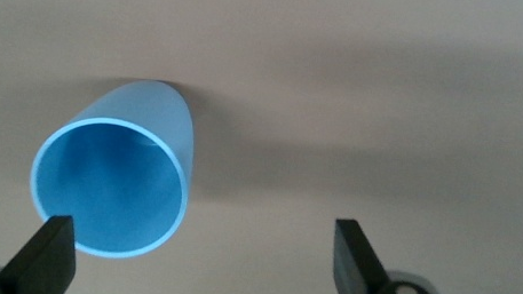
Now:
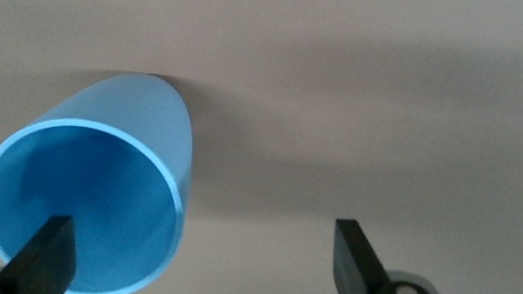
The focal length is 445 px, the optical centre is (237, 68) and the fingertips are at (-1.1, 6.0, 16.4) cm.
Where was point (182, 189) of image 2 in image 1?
[187, 171]
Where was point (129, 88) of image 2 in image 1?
[143, 93]
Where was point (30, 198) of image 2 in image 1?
[66, 186]
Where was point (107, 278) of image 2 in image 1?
[126, 240]
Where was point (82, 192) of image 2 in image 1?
[105, 176]
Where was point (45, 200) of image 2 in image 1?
[77, 187]
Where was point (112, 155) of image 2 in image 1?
[129, 144]
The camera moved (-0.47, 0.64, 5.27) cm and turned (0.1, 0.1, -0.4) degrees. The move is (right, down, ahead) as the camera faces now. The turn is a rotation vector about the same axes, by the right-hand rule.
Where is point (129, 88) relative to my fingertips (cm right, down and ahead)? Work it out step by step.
Match in image 1: (143, 93)
Lens distortion: small
With the camera's turn undone = (143, 93) rotated by (-0.1, -0.1, 0.4) degrees = (142, 93)
Parallax in x = 142 - 129 = 13 px
Pixels from centre = 142 - 237 = -95 px
Depth = (focal length * move right - pixels from centre * move ahead) / parallax = (445 * (-0.47) - (-95) * 5.27) / 13 = (-209.15 - (-500.65)) / 13 = 291.5 / 13 = 22.4 cm
Right of the camera = (x - centre x) * depth / focal length = (129 - 237) * 22.4 / 445 = -5.4 cm
Down from the camera = (y - centre y) * depth / focal length = (88 - 68) * 22.4 / 445 = 1.0 cm
Offset = (right, down, depth) - fingertips = (-5.4, 1.0, 22.4) - (-1.1, 6.0, 16.4) = (-4.3, -5.0, 6.0) cm
Would closing now pinch that exact spot? no
